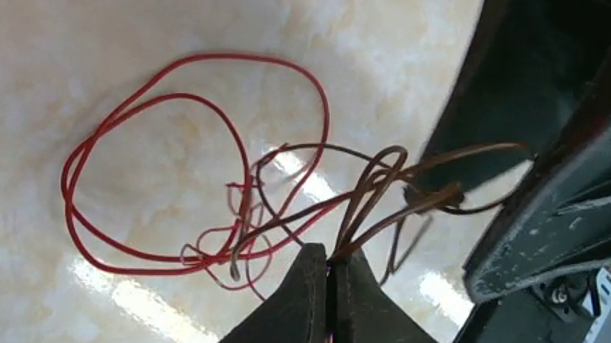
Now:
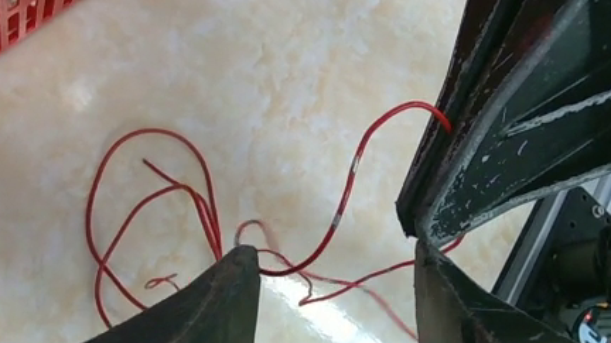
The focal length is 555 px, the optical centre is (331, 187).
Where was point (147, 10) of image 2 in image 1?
out of view
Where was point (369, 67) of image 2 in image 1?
out of view
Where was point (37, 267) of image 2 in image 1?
[10, 228]
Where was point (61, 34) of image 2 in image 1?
out of view
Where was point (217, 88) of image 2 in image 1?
out of view
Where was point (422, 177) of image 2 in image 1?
moved
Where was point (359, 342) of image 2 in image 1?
hidden
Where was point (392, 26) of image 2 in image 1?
out of view
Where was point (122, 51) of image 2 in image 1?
out of view
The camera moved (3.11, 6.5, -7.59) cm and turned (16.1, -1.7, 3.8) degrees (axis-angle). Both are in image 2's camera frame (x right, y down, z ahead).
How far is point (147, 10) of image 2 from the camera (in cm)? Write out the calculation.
Match in image 1: out of view, so can't triangulate
Depth by eye ≈ 44.2 cm
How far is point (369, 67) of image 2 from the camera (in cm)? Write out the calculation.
Match in image 1: out of view, so can't triangulate
Depth by eye ≈ 52.7 cm
